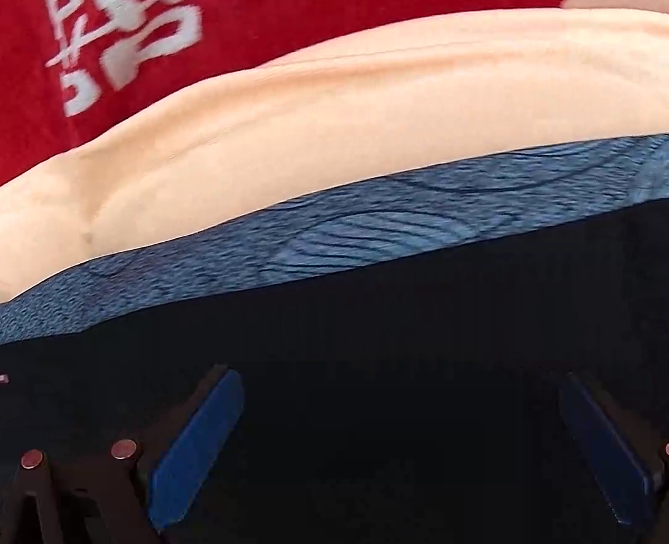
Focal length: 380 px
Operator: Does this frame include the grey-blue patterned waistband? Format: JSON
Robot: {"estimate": true}
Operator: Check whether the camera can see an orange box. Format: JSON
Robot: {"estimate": false}
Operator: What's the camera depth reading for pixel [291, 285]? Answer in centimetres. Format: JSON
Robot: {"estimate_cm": 21.8}
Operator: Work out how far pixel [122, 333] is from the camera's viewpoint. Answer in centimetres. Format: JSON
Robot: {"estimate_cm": 24.1}
